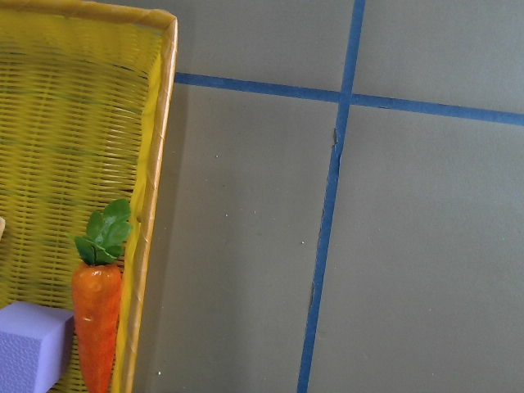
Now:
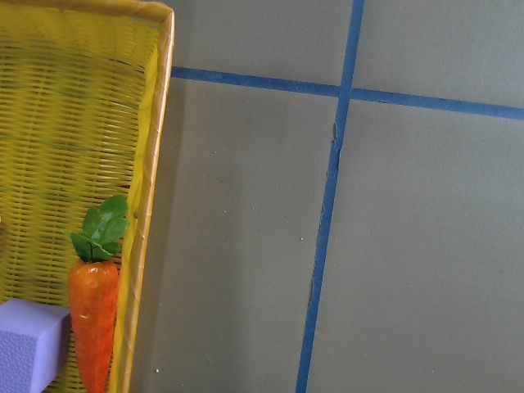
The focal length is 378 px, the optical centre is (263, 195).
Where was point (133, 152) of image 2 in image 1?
[136, 157]
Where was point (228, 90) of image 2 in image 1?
[230, 96]
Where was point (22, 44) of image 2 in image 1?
[27, 50]
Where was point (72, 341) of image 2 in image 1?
[75, 343]
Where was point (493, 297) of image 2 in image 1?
[492, 301]
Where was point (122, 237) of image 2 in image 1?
[125, 241]
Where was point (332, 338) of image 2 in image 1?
[333, 341]
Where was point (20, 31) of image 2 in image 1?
[25, 38]
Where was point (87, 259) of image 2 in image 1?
[90, 263]
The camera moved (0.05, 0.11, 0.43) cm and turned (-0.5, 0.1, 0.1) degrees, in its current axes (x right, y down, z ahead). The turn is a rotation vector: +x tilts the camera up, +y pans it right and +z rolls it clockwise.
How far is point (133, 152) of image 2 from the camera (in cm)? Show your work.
Match in image 1: (136, 157)
Lens distortion: small
Corrected for the turn = (136, 157) rotated by (0.5, -0.1, -0.1) degrees = (135, 154)
Shift in x = 135 - 133 = 2 px, too small to triangulate
Estimated depth ≈ 35.3 cm
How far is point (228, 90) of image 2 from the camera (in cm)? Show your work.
Match in image 1: (230, 96)
Lens distortion: small
Corrected for the turn = (230, 96) rotated by (0.5, -0.1, -0.1) degrees = (229, 93)
Shift in y = 93 - 90 = 3 px, too small to triangulate
Estimated depth ≈ 35.1 cm
